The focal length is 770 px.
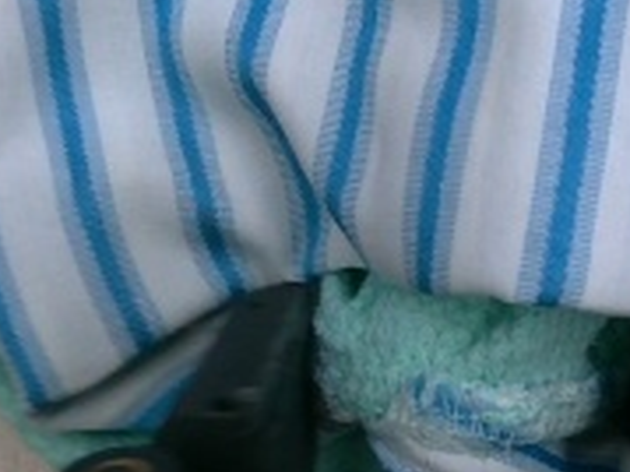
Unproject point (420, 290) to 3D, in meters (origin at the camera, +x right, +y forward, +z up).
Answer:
(0.011, 0.078, -0.006)

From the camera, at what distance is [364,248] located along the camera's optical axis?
0.268 feet

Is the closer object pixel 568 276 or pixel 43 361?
pixel 568 276

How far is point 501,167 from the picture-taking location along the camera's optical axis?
7.2cm

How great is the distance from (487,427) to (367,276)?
0.070 ft

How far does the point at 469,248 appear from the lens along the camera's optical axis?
74 millimetres

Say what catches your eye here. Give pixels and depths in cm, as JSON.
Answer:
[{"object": "cloths", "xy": [420, 139], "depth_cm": 7.6}]

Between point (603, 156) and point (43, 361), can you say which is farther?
point (43, 361)

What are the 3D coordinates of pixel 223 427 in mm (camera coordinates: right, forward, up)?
(-8, 68, -17)

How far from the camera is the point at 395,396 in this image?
8.2 cm

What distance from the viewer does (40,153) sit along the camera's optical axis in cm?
8.8

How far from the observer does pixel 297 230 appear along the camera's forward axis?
87 millimetres

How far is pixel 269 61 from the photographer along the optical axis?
0.08 meters

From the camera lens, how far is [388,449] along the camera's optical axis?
84mm

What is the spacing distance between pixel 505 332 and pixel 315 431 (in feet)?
0.08

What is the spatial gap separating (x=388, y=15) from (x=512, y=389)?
41 millimetres

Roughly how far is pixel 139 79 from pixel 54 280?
2.4 centimetres
